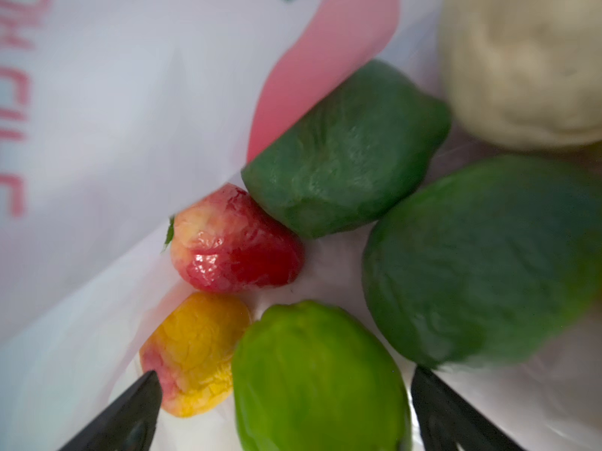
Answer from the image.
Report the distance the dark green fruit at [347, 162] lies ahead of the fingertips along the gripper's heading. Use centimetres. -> about 2.8 centimetres
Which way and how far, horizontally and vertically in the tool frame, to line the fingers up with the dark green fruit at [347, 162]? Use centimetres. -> 2.4 centimetres right and 6.9 centimetres up
